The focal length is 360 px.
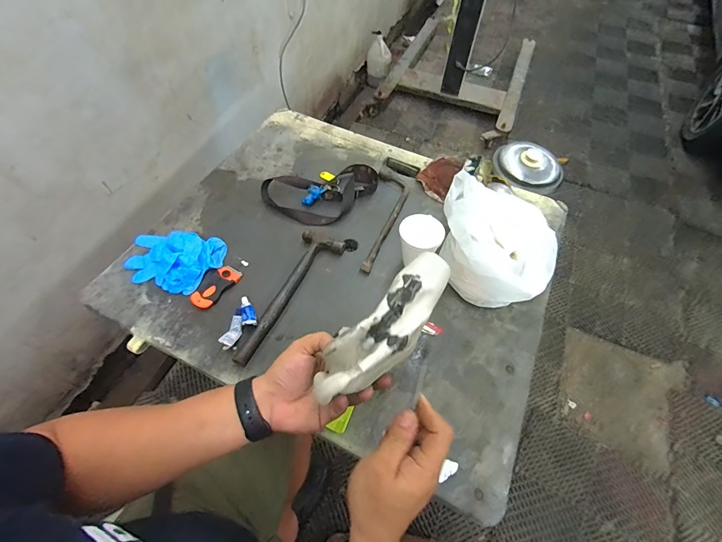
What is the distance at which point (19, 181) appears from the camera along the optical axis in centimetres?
77.9

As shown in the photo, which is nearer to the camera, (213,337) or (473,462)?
(473,462)

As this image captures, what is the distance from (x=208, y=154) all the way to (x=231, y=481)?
114.6 centimetres

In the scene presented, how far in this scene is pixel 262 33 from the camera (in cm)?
137.2

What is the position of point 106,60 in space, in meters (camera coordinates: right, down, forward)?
(-0.604, -0.499, 0.865)

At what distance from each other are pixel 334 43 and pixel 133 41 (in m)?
1.35

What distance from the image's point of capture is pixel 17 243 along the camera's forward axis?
81.5 centimetres

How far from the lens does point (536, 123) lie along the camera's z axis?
6.993ft

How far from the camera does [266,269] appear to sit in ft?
2.26

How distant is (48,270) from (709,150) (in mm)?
2684

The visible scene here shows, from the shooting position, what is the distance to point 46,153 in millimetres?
809

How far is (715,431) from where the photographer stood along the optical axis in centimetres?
115.3

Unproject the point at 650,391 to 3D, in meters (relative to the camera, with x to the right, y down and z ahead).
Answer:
(0.988, 0.412, 1.243)

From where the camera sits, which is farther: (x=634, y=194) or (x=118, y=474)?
(x=634, y=194)

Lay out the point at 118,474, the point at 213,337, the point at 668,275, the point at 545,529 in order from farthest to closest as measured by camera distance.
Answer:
the point at 668,275, the point at 545,529, the point at 213,337, the point at 118,474

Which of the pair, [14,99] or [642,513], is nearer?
[14,99]

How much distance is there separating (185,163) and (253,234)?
2.293ft

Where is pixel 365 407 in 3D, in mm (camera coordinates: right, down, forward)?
(6, 208, 554)

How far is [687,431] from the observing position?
1.17 m

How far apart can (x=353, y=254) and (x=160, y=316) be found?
36.4 centimetres

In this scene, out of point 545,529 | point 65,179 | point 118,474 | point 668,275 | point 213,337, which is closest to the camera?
point 118,474

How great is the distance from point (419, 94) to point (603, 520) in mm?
2096

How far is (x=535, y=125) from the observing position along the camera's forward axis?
2128mm
